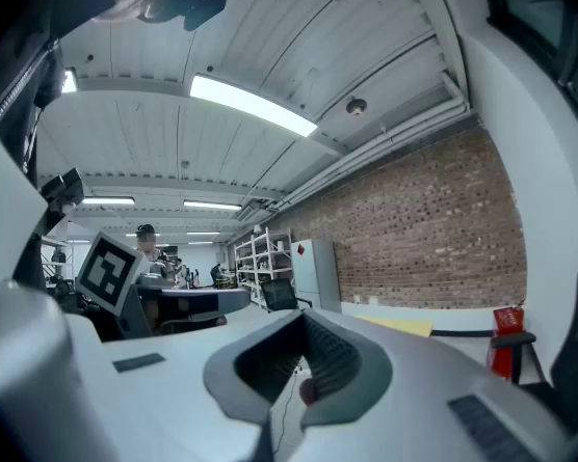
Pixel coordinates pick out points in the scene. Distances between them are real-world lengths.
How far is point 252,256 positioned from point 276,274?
2.581ft

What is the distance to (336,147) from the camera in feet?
6.658

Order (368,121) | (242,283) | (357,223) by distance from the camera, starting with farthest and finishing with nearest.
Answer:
(242,283) > (357,223) > (368,121)

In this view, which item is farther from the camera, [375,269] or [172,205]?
[172,205]

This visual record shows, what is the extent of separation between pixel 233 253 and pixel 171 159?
3.989m

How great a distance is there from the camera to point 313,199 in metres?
3.104

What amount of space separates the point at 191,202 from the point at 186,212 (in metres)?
1.645

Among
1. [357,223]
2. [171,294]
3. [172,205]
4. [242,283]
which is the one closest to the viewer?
[171,294]

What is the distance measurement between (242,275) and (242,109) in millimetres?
5044

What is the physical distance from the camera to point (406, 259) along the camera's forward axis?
1640 mm

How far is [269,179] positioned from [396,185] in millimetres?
2270

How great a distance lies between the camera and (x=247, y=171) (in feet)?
8.860

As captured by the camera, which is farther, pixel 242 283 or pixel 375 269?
pixel 242 283

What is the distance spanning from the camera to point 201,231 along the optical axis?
16.161 feet

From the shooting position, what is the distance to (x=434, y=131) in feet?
4.082

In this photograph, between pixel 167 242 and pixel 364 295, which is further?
pixel 167 242

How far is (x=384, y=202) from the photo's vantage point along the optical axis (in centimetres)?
190.4

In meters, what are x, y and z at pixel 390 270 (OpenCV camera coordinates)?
(1.354, 0.540, 1.823)

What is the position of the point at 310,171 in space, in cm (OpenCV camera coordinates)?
(40.1, -115.5, 291.3)

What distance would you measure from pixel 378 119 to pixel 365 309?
2.745 m

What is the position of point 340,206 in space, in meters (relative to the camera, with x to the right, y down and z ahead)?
(0.867, -0.425, 2.540)

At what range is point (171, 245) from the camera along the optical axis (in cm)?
490.5

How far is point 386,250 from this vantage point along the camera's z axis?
1882 mm
